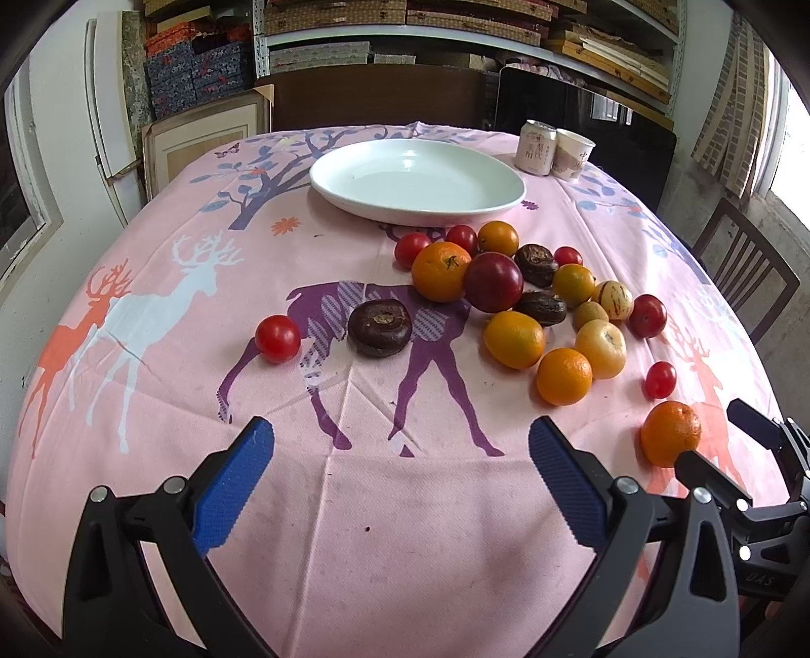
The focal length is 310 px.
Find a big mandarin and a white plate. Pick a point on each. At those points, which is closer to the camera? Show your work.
Big mandarin: pixel (440, 265), depth ≈ 20.9 cm
White plate: pixel (395, 181), depth ≈ 36.4 cm
Comparison: 20.9 < 36.4
Closer: big mandarin
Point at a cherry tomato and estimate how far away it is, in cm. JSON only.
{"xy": [277, 332], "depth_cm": 18.0}
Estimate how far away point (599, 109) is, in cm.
170.4
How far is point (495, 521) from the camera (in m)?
0.135
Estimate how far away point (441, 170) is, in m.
0.396
